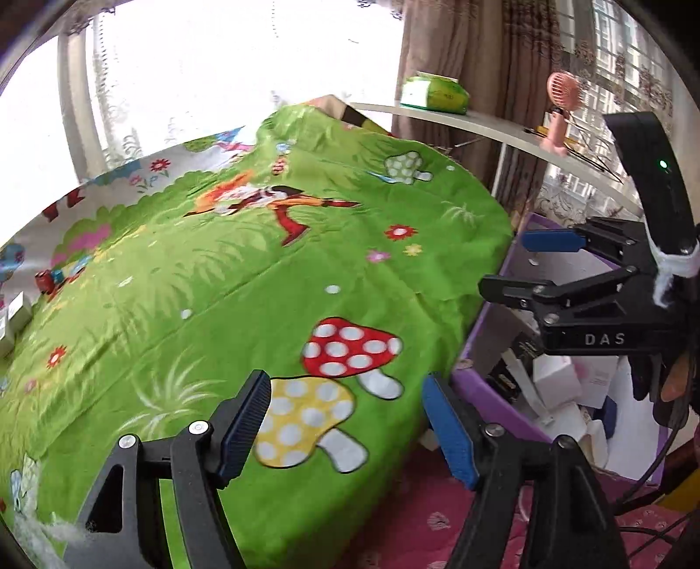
what depth is the green mushroom-print bedspread at (x=245, y=280) at
A rough figure will do. -> ~22 cm
depth from camera for the spot at pixel (x=212, y=296)
A rough figure will do. -> ~21 cm
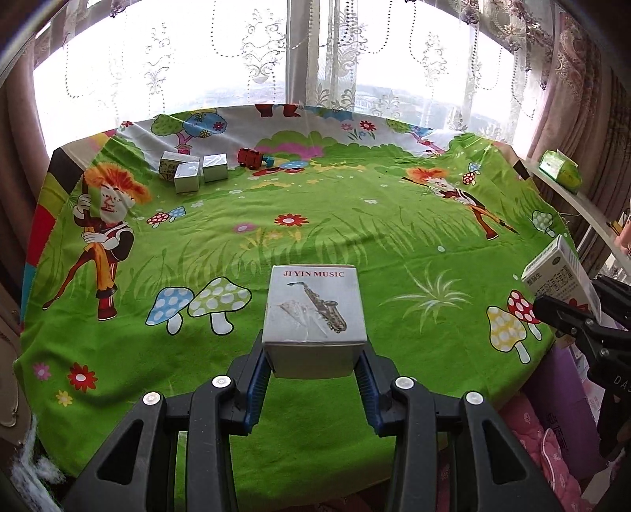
what depth is the bright green cartoon cloth at (x=355, y=236) at
A rough figure will do. -> ~28 cm
depth from camera for the small silver box at (x=313, y=307)
A rough figure will do. -> ~10 cm
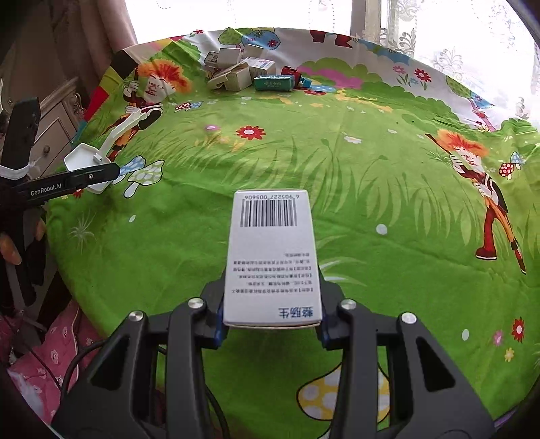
what depth is the green carton at (x=273, y=83) at
A rough figure will do. -> ~33 cm
depth from camera for the spot at pixel (x=327, y=144)
A rough figure will do. -> ~22 cm
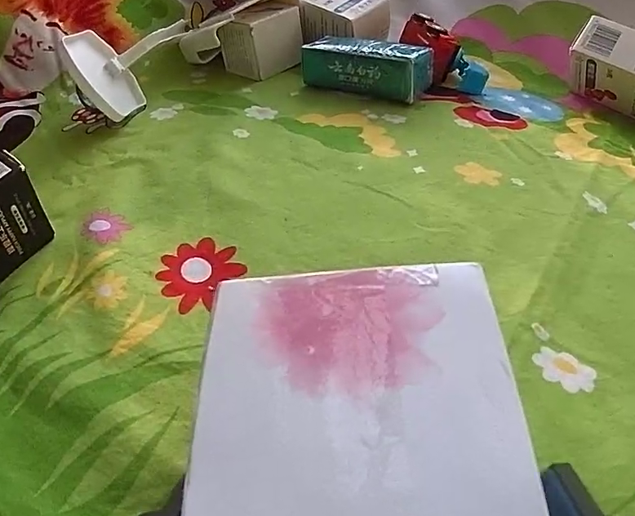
what depth is the red toy at (x=430, y=37) at
A rough figure will do. -> ~28 cm
depth from camera for the lone carton at (x=630, y=70)
A rough figure will do. -> ~23 cm
